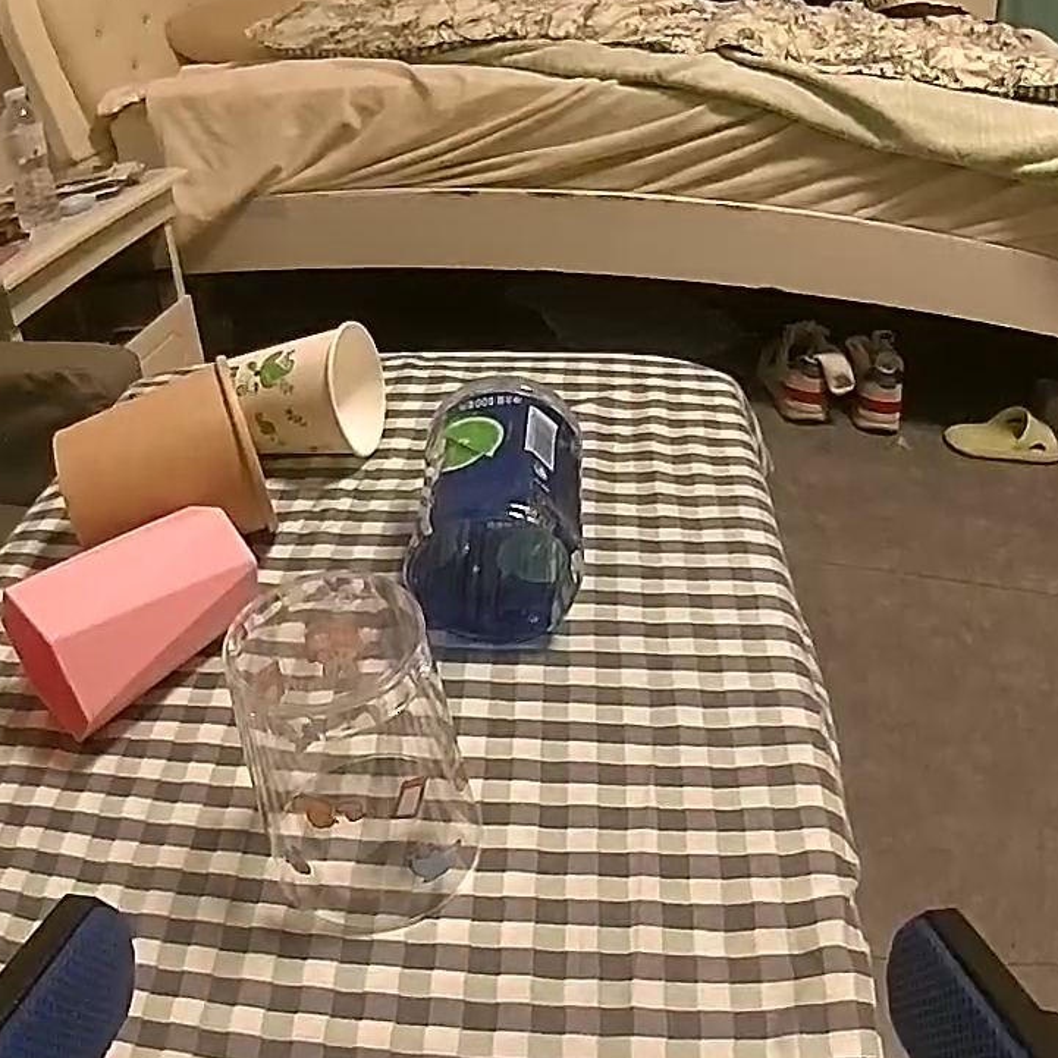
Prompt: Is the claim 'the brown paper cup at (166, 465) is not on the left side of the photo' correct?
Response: No.

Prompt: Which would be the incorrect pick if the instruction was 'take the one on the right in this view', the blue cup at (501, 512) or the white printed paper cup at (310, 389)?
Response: The white printed paper cup.

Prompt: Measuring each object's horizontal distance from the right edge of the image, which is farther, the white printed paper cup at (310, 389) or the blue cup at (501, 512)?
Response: The white printed paper cup.

